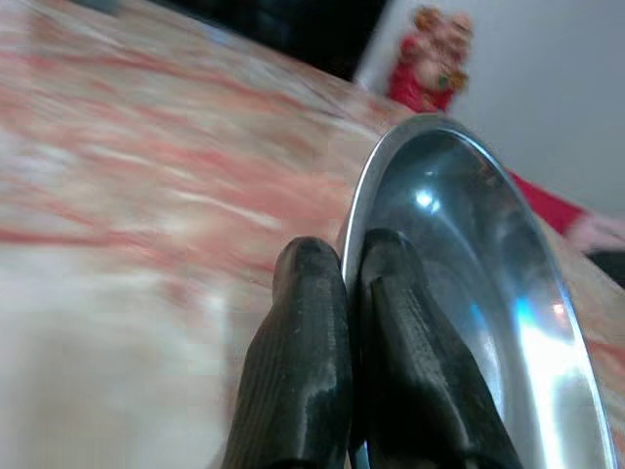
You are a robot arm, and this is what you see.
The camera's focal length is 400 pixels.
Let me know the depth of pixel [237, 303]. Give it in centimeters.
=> Roughly 20.6 centimeters from the viewpoint.
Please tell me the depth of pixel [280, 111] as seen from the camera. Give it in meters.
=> Somewhere near 0.503 meters.
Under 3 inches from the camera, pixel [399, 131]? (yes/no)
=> no
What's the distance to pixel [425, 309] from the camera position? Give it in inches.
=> That's 2.7 inches.
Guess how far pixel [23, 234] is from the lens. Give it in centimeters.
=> Looks like 18.4 centimeters.
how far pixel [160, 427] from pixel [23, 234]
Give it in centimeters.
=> Around 11.6 centimeters.
